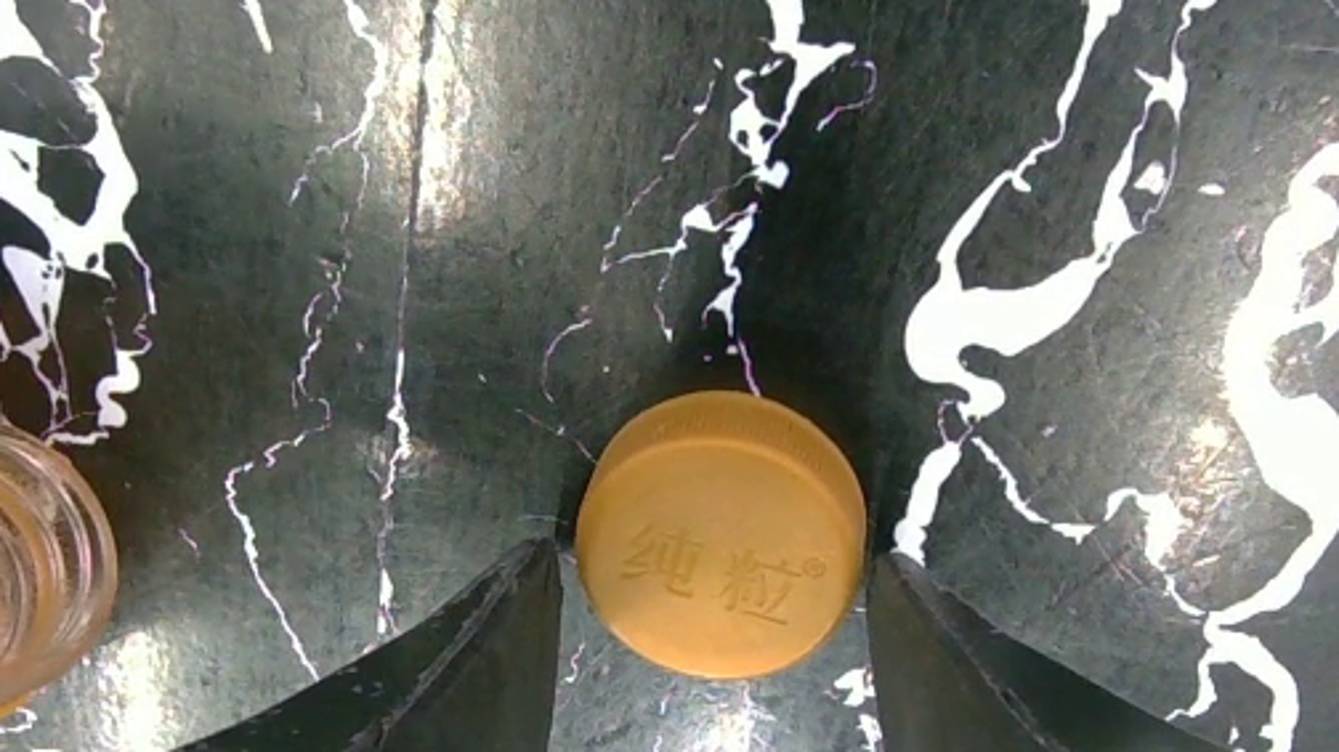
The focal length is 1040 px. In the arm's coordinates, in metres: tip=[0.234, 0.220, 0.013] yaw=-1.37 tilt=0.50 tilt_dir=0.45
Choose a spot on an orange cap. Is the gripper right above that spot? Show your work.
Orange cap: at (721, 524)
Going straight down, the gripper lands at: (704, 577)
Gap right in the picture ≈ 0.004 m
Gap up in the picture ≈ 0.014 m
Picture right, in the arm's axes = (cos(yaw), sin(yaw)) = (cos(-1.37), sin(-1.37)) = (0.199, -0.980)
Picture up, in the arm's axes = (-sin(yaw), cos(yaw)) = (0.980, 0.199)
Move = gap right × picture right + gap up × picture up = 0.004 × (0.199, -0.980) + 0.014 × (0.980, 0.199) = (0.015, -0.001) m
Goal = tip + move = (0.234, 0.220) + (0.015, -0.001) = (0.249, 0.219) m
Distance to move = √(0.015² + (-0.001)²) = 0.015 m
Lined up (within 0.02 m)? 0.015 < 0.02, so yes
